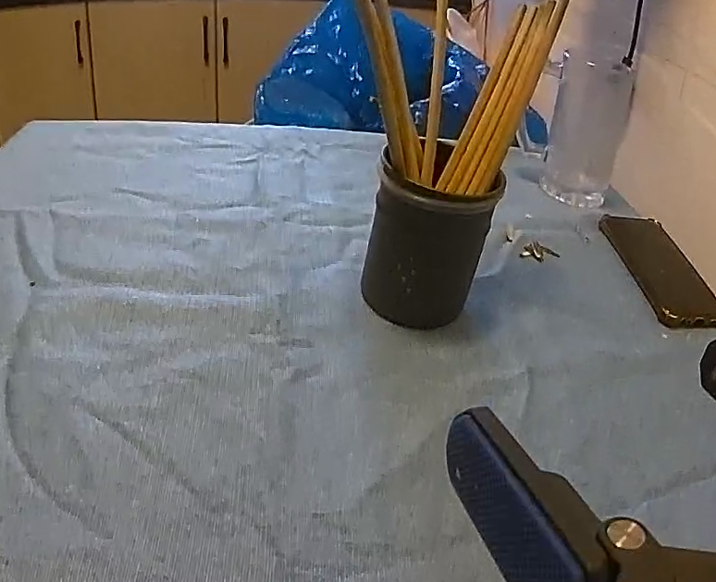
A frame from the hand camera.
Using depth, how far is the point at (92,59) from the point at (683,170)? Round it.
Answer:
About 58 inches.
distance camera the point at (683,170)
Round it.
Answer:
The camera is 26 inches from the point at (683,170).
Which of the point at (54,277) and the point at (449,489) is at the greater distance from the camera?
Answer:
The point at (54,277) lies farther out.
